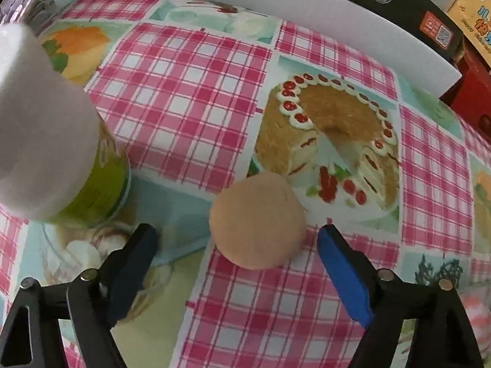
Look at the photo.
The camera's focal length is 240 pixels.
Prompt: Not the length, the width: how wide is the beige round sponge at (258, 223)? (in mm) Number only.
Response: 46

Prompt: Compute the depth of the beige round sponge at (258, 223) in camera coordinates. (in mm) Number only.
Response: 108

